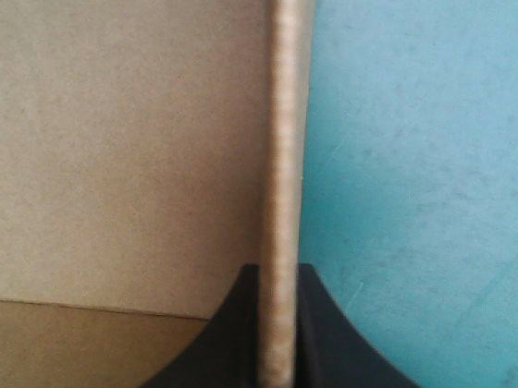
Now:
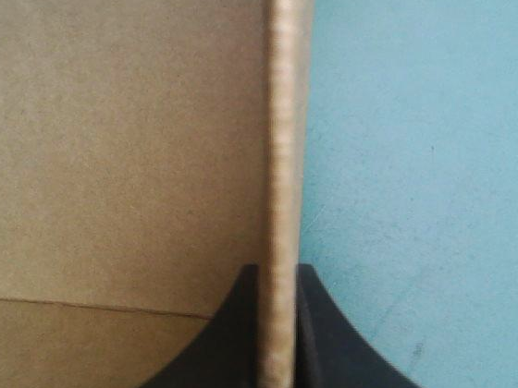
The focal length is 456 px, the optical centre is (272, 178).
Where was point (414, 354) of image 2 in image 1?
[504, 385]
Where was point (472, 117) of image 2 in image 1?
out of view
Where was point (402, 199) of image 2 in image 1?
[490, 120]
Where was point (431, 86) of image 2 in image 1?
out of view
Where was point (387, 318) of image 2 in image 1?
[457, 333]
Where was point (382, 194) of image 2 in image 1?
[449, 115]
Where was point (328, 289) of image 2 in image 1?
[353, 294]
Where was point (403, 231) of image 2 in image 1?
[490, 182]
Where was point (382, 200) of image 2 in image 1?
[449, 126]
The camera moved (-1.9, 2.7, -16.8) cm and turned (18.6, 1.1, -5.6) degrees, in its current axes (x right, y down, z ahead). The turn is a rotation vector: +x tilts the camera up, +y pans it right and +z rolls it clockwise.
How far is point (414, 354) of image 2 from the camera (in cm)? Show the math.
Same point in image 1: (504, 385)
Lens distortion: small
With the camera's turn undone = (504, 385) rotated by (-18.6, -1.1, 5.6) degrees = (516, 629)
Disparity in y = 629 - 354 = 275 px
Pixels from centre = 629 - 178 = 451 px
Depth = (focal length * move down - pixels from centre * move ahead) / disparity = (456 * 2.7 - 451 * (-16.8)) / 275 = (1231.2 - (-7576.8)) / 275 = 8808 / 275 = 32.0 cm
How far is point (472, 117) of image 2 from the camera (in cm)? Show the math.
Same point in image 1: out of view, so can't triangulate
Depth: about 35.1 cm
